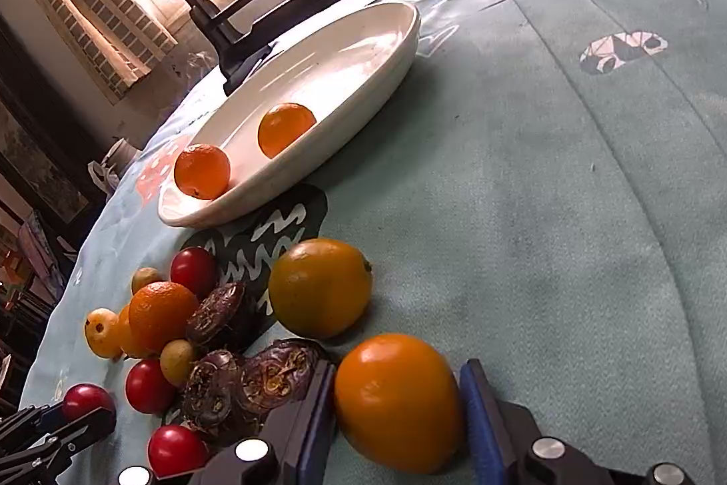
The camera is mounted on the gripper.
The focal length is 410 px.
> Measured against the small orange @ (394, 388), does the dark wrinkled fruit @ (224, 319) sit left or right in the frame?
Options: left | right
left
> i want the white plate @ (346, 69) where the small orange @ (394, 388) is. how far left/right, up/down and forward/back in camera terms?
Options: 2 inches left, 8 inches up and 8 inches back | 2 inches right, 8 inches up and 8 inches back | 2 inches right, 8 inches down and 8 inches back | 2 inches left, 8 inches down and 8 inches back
2 inches right, 8 inches down and 8 inches back
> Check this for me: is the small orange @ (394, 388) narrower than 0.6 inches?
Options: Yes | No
No
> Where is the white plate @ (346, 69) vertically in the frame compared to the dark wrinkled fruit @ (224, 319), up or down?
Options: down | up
up
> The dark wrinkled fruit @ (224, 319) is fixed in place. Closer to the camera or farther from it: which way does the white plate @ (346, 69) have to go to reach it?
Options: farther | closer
closer
